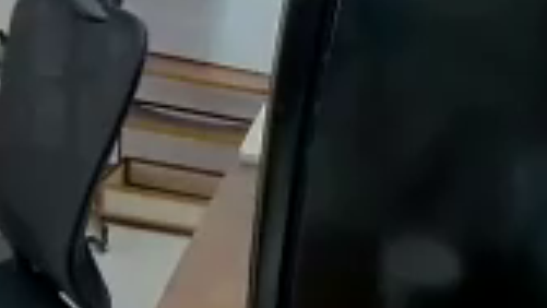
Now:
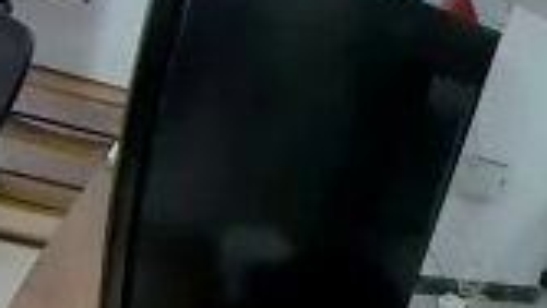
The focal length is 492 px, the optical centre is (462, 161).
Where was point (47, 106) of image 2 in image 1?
[174, 94]
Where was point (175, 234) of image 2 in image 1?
[340, 273]
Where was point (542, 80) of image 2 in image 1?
out of view
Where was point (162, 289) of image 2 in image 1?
out of view
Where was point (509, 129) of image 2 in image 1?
out of view
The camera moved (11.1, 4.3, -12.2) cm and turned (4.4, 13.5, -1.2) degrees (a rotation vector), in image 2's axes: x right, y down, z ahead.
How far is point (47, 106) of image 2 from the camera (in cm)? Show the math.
Same point in image 1: (174, 94)
Lens distortion: too large to triangulate
Depth by eye ~ 168.8 cm
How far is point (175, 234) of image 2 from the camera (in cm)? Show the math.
Same point in image 1: (340, 273)
Lens distortion: too large to triangulate
Depth by eye ~ 48.2 cm
